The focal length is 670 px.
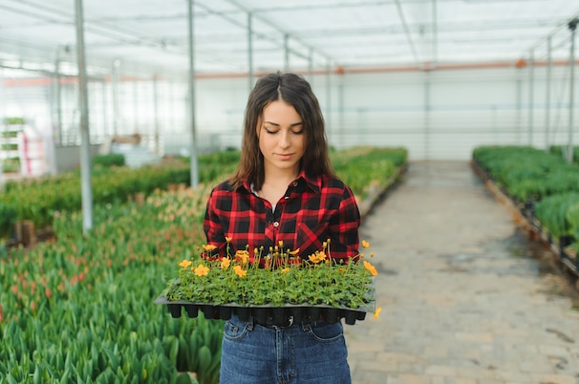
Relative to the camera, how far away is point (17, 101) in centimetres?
2200

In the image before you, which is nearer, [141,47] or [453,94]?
[141,47]

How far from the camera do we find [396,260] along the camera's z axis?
258 inches

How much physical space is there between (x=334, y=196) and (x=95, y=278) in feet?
7.13

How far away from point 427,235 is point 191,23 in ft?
12.5

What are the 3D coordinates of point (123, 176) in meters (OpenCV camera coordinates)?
(-2.19, -0.21, 8.80)

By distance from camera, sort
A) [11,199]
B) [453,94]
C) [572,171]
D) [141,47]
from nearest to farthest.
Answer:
[11,199]
[572,171]
[141,47]
[453,94]

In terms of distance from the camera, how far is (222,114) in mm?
25692

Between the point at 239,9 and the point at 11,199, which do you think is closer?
the point at 11,199

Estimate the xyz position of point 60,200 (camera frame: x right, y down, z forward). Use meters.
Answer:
(-2.33, 0.08, 6.78)

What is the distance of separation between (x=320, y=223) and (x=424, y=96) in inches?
890

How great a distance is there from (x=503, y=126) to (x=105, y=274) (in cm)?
2135

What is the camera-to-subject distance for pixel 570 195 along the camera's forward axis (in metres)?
6.13

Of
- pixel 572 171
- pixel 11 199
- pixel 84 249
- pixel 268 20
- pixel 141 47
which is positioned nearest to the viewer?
pixel 84 249

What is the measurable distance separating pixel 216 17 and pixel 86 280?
9.09m

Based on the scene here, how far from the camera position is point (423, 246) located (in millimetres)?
7276

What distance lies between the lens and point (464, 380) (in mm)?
3417

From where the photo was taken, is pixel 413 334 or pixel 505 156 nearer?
pixel 413 334

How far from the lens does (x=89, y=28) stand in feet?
42.1

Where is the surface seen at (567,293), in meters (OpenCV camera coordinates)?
(2.13, 0.78, 5.11)

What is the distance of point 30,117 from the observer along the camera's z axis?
20660 millimetres

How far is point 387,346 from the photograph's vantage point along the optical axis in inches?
157

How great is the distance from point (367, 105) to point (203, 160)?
36.3 feet
